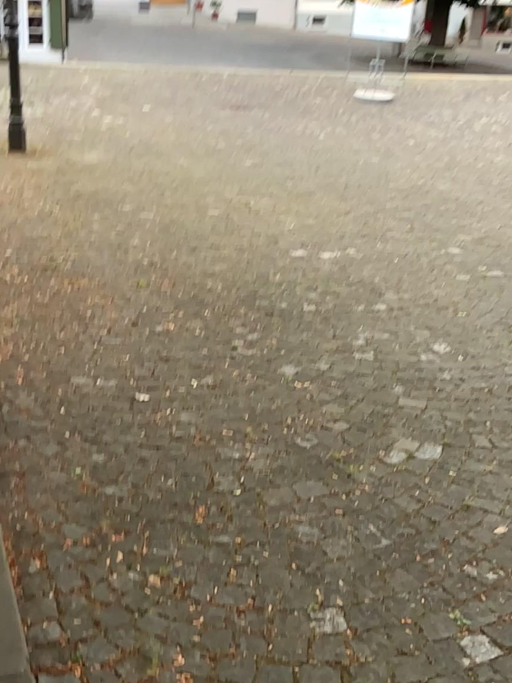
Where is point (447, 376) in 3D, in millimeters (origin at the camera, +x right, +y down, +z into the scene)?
(864, 156, 4223)

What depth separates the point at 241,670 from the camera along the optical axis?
95.4 inches

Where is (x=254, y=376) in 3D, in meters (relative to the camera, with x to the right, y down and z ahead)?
(-0.01, 0.15, 4.10)

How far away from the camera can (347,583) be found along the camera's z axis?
109 inches

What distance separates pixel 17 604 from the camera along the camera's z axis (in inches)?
100

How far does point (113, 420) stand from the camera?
3.66 metres

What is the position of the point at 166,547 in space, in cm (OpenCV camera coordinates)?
(-27, 62, 289)

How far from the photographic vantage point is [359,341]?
15.0ft

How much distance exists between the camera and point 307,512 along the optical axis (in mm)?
3110

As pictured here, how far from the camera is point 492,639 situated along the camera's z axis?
255 cm

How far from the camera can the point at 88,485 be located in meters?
3.20

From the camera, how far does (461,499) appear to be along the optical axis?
10.6 ft
